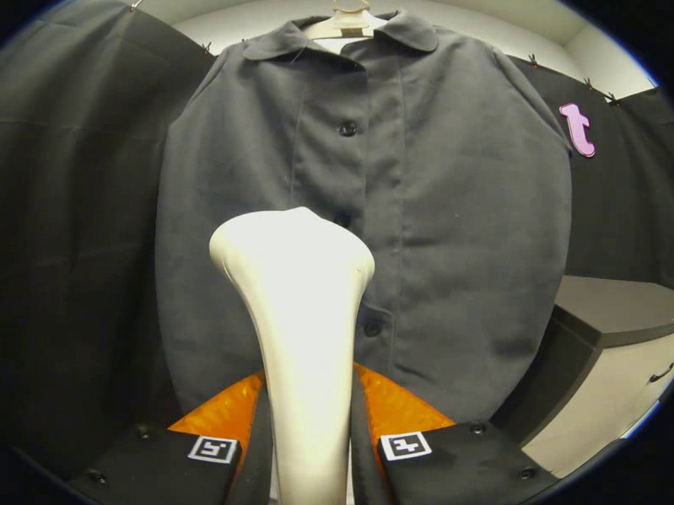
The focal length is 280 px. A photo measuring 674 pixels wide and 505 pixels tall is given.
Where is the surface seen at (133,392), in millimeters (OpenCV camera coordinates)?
(-658, 535, 611)

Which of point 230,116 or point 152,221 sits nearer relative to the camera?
point 230,116

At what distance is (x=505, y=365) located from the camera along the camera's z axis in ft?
0.696

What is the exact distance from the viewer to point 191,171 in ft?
0.814

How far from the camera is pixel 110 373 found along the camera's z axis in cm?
53.9

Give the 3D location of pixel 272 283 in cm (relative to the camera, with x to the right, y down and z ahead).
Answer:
(-2.9, 1.7, 12.5)

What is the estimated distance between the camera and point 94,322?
52.1cm

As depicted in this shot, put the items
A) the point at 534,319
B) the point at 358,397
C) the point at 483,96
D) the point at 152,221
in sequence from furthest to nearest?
the point at 152,221 > the point at 483,96 > the point at 534,319 > the point at 358,397

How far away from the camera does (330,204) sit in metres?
0.243

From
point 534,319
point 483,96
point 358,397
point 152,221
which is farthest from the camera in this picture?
point 152,221

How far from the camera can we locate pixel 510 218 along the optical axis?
21.6 cm

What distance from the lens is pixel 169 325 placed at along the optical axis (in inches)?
9.59

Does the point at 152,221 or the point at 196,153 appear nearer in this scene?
the point at 196,153

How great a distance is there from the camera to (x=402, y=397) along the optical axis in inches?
4.02

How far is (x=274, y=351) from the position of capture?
0.372 ft

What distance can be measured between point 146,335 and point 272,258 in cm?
88.5

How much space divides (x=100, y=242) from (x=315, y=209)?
0.691 m

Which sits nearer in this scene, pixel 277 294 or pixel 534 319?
pixel 277 294

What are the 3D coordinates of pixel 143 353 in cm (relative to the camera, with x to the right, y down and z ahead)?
(-63.0, 38.6, 69.2)

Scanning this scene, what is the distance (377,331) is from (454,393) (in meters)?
0.109

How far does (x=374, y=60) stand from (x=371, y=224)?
0.730ft

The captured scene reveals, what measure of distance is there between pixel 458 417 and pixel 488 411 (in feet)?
0.126
